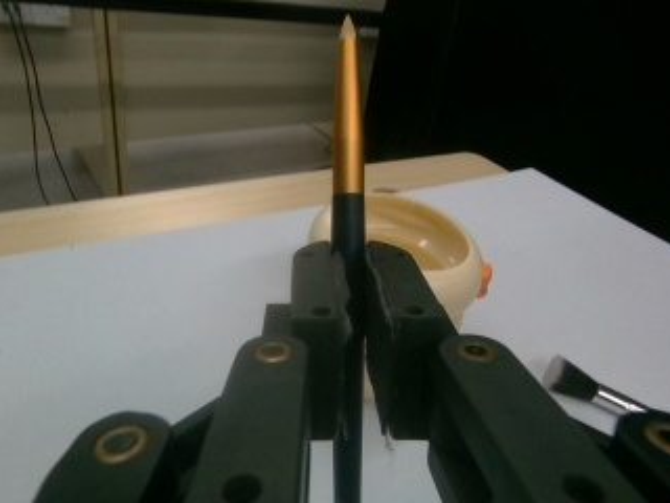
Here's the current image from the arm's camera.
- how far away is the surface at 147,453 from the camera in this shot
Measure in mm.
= 52
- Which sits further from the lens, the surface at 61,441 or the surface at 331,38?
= surface at 331,38
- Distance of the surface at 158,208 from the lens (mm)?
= 437
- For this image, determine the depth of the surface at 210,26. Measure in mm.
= 1367
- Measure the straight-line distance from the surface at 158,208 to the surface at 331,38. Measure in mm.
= 1454
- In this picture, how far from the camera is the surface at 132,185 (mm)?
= 1589
